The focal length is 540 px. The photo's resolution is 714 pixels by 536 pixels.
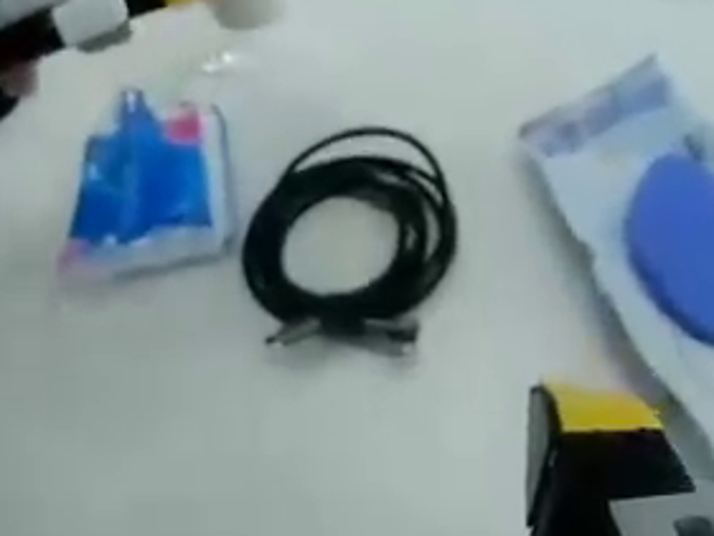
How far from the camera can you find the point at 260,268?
10.37 inches

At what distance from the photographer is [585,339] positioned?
8.48 inches

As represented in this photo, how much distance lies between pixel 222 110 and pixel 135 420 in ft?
0.730

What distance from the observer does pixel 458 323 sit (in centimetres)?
23.3

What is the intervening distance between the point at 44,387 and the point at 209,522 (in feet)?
0.398

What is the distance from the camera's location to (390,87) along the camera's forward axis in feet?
1.086

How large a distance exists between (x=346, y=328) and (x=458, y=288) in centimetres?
5.4

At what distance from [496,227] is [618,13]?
0.213 metres

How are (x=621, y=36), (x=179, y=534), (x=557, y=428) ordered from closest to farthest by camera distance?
(x=557, y=428) → (x=179, y=534) → (x=621, y=36)

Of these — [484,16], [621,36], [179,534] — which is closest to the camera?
[179,534]

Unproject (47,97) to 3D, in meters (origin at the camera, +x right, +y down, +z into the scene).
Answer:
(-0.292, -0.157, 0.432)

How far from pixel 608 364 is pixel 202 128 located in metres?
0.282

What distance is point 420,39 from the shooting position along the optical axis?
35.7cm

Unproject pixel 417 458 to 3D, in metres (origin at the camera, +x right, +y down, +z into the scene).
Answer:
(0.027, 0.075, 0.203)

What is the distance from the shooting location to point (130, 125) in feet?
1.010

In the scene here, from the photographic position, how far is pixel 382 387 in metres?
0.223

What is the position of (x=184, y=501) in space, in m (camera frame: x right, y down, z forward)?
(-0.066, 0.102, 0.205)

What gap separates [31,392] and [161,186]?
0.140 meters

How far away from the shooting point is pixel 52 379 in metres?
0.249

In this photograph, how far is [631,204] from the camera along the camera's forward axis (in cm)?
23.7

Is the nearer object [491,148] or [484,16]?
[491,148]

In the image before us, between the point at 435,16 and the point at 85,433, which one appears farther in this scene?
the point at 435,16

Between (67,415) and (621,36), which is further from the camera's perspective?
(621,36)
